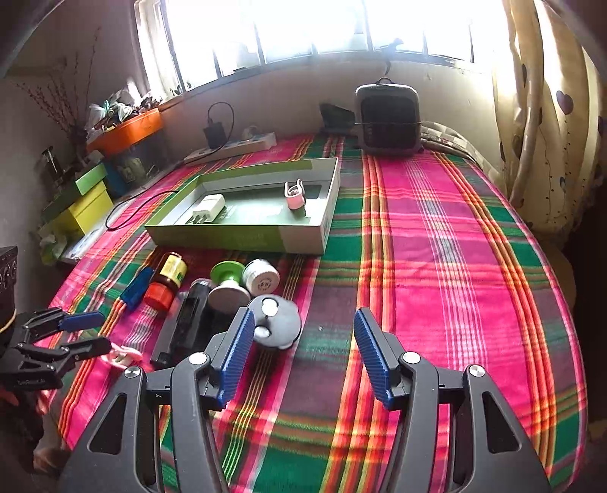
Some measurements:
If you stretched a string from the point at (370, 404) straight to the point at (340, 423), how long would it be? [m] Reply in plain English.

The point at (370, 404) and the point at (340, 423) sit about 0.02 metres from each other.

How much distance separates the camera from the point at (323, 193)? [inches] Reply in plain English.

The depth of the point at (323, 193) is 12 inches.

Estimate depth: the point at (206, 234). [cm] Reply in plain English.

Seen from the camera, the point at (206, 234) lies at a depth of 24 centimetres.

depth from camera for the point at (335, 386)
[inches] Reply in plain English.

From where the picture was taken, the point at (335, 386) is about 5 inches away.

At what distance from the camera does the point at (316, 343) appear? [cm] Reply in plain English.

The point at (316, 343) has a depth from the camera of 16 centimetres.

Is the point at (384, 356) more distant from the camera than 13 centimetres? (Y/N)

N

